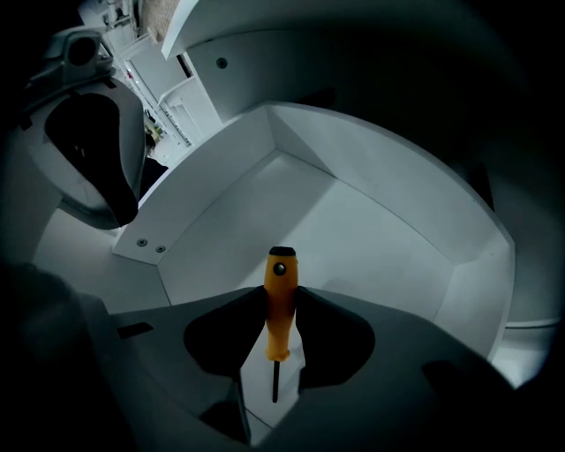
From the viewpoint, pixel (345, 191) is farther than pixel (367, 222) by approximately 2 cm.
Checking the screwdriver at (280, 274) against the drawer at (372, 229), the one with less depth is the screwdriver.
In the real scene, pixel (324, 182) and the drawer at (372, 229) are separated by 8 cm, point to point.
Measured from the camera, pixel (285, 229) is 15 cm away.
As the crow flies, the screwdriver at (280, 274) to pixel (367, 222) is 11 cm.
Seen from the camera, pixel (247, 227) lies at a depth of 16 cm.
